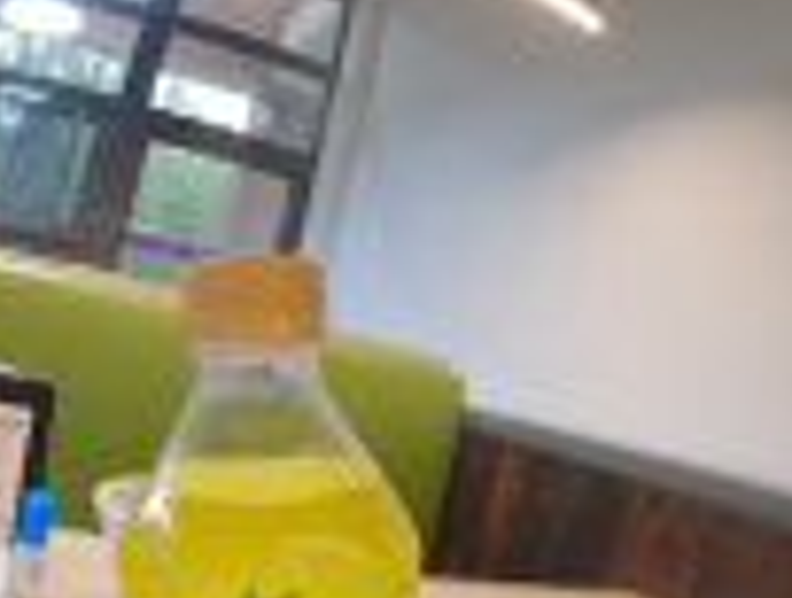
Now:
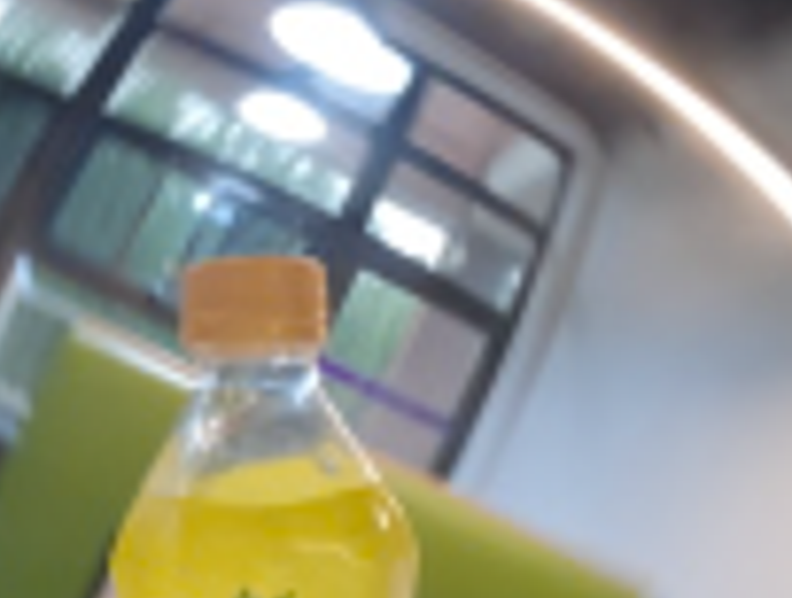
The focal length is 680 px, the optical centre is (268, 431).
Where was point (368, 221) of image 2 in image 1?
[152, 95]
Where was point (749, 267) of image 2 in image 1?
[519, 58]
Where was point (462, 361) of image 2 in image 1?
[272, 208]
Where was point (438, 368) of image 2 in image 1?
[256, 222]
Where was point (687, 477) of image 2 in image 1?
[484, 265]
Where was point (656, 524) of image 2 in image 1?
[463, 316]
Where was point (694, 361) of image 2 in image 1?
[478, 156]
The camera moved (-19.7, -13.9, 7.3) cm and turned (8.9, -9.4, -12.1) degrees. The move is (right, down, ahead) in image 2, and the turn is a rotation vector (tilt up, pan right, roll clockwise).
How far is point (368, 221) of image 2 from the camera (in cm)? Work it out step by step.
In image 1: (152, 95)
Lens distortion: too large to triangulate
Estimated depth ≈ 260.1 cm
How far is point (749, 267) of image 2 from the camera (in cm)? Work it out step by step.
In image 1: (519, 58)
Lens distortion: too large to triangulate
Estimated depth ≈ 145.9 cm
